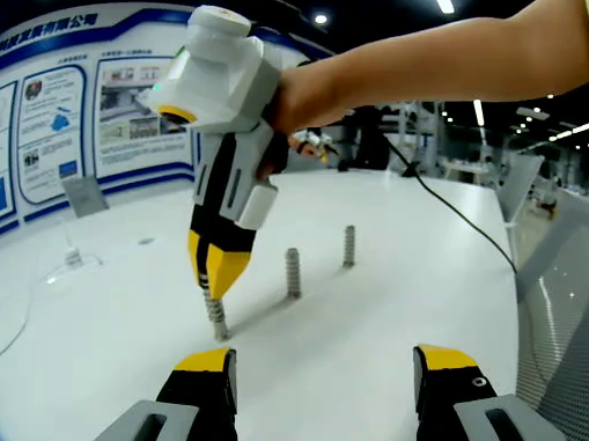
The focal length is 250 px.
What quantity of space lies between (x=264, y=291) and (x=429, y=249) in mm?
283

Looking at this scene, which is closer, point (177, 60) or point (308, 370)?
point (177, 60)

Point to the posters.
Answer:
(53, 108)

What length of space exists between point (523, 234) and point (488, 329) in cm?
360.8

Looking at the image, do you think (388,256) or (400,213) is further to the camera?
(400,213)

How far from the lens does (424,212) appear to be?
0.60 metres

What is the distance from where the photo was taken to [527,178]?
693 millimetres

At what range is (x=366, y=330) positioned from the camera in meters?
0.20

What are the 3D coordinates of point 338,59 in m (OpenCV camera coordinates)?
(0.030, -0.122, 0.155)

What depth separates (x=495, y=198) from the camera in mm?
864

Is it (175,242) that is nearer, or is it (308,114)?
(308,114)

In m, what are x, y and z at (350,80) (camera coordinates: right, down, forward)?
(0.038, -0.103, 0.155)

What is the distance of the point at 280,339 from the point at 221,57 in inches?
8.61

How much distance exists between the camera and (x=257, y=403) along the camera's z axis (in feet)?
0.45

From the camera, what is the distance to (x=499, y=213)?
605mm

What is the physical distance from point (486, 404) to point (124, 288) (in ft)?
1.24

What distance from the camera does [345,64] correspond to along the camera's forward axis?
152 millimetres

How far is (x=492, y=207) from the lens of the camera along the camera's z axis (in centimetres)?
67.6
